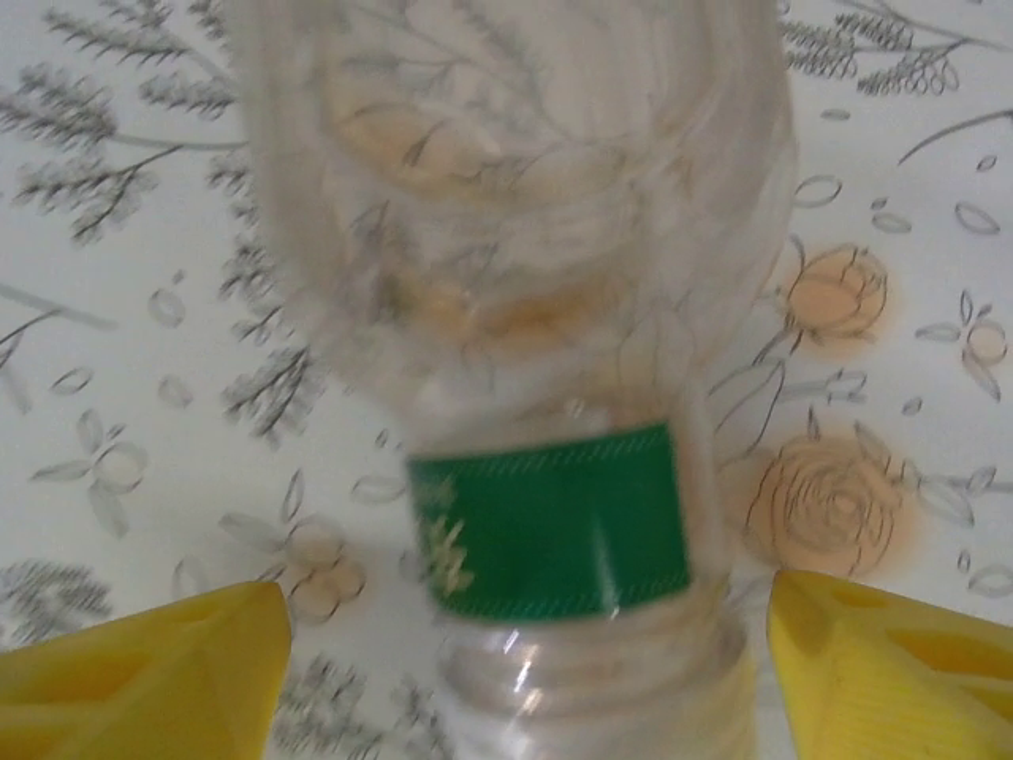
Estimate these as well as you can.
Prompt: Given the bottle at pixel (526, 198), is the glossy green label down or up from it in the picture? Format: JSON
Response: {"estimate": "down"}

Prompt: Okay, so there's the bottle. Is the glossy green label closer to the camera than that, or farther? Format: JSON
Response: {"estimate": "closer"}

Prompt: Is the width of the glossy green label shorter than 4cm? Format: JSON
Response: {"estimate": true}

